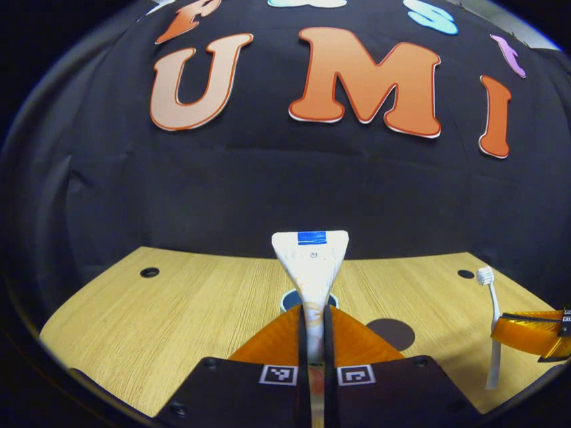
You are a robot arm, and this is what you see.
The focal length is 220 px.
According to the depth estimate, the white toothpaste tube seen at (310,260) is 14.5 cm from the camera.
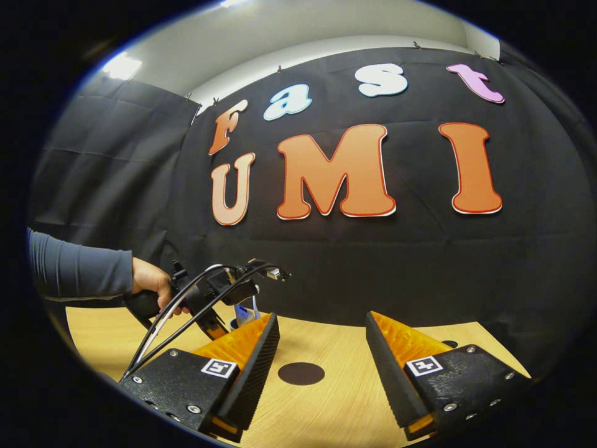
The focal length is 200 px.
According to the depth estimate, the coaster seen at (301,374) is 31.8 cm from the camera.
